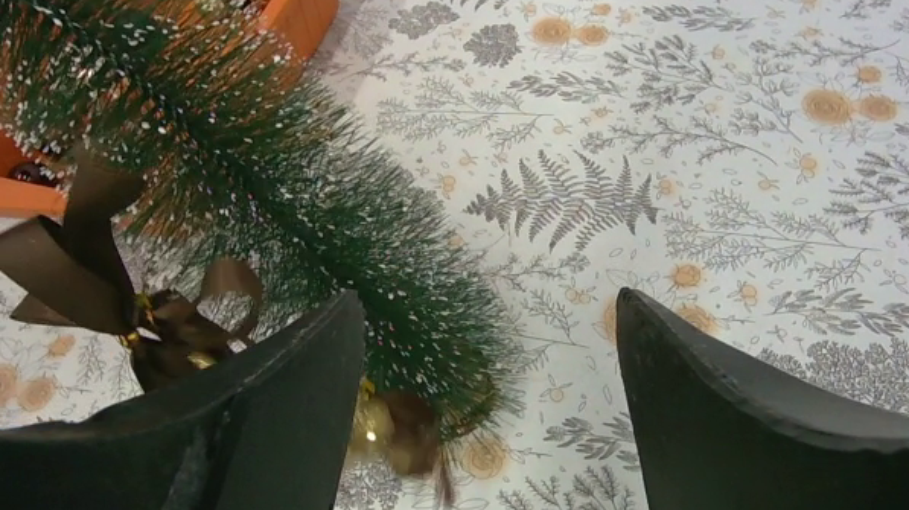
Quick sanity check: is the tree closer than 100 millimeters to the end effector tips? no
